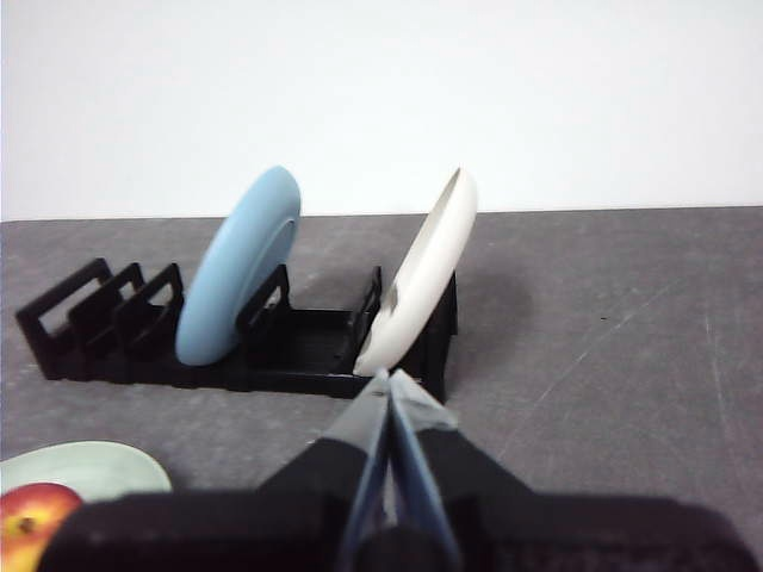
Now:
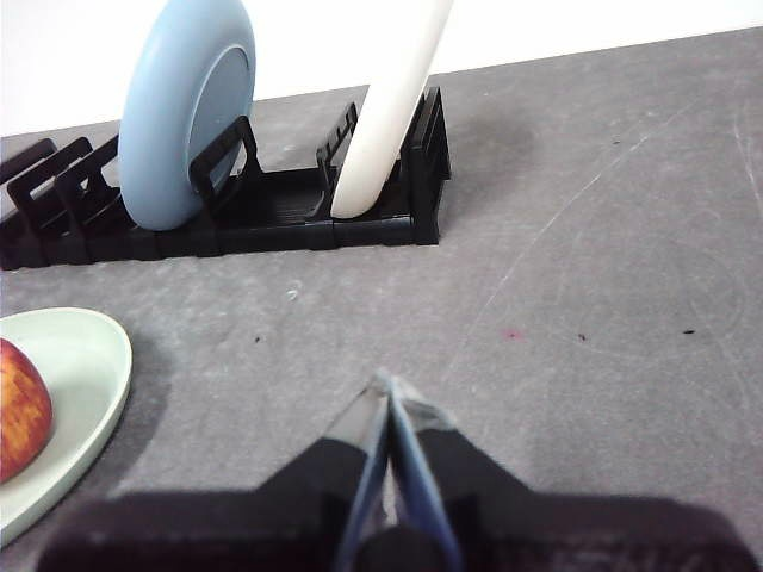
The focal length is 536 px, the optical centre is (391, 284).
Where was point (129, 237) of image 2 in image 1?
[168, 365]
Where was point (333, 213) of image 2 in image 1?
[356, 372]
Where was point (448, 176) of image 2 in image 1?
[456, 333]
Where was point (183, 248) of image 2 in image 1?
[216, 382]
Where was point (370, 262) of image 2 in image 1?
hidden
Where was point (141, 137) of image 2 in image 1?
[204, 306]
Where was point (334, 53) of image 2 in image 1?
[359, 186]
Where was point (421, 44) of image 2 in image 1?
[447, 267]
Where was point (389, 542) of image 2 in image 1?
on the gripper
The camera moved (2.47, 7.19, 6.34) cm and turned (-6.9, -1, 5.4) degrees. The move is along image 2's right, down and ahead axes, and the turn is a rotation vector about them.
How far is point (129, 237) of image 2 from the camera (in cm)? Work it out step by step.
In image 1: (168, 365)
Lens distortion: small
Corrected for the turn = (168, 365) rotated by (6.9, 1, -5.4) degrees = (187, 319)
Parallax in y = 319 - 237 = 82 px
Pixels from centre = 319 - 284 = 35 px
Depth = (focal length * move down - pixels from centre * move ahead) / parallax = (536 * 7.19 - 35 * 6.34) / 82 = (3853.84 - 221.9) / 82 = 3631.94 / 82 = 44.3 cm
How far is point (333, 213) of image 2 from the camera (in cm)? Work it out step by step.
In image 1: (356, 372)
Lens distortion: small
Corrected for the turn = (356, 372) rotated by (6.9, 1, -5.4) degrees = (371, 309)
Parallax in y = 309 - 213 = 96 px
Pixels from centre = 309 - 284 = 25 px
Depth = (focal length * move down - pixels from centre * move ahead) / parallax = (536 * 7.19 - 25 * 6.34) / 96 = (3853.84 - 158.5) / 96 = 3695.34 / 96 = 38.5 cm
